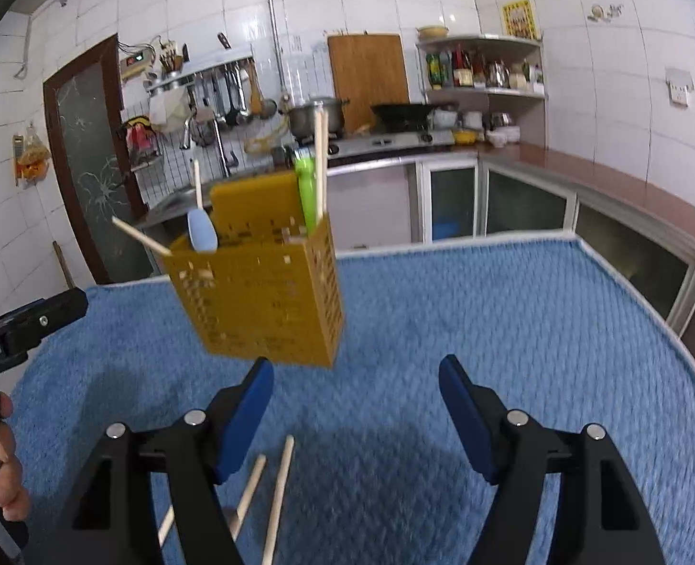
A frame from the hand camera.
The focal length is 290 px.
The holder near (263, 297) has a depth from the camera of 0.241 m.
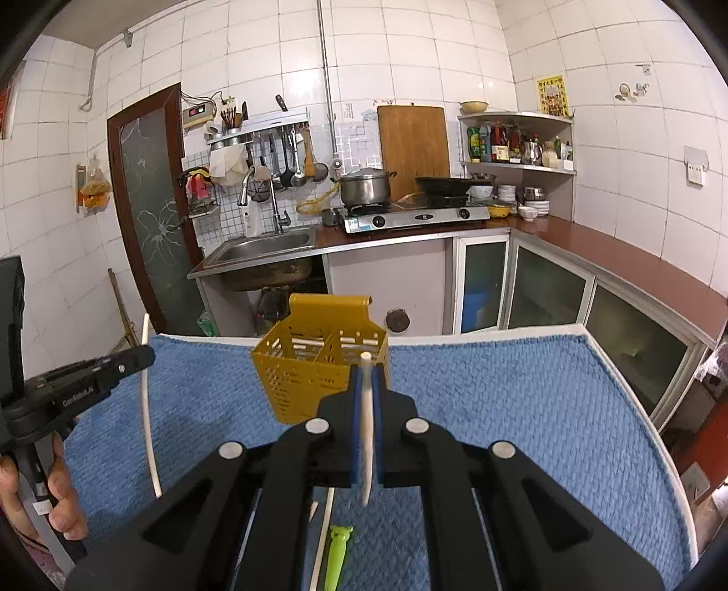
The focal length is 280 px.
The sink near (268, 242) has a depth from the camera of 1.322 m.
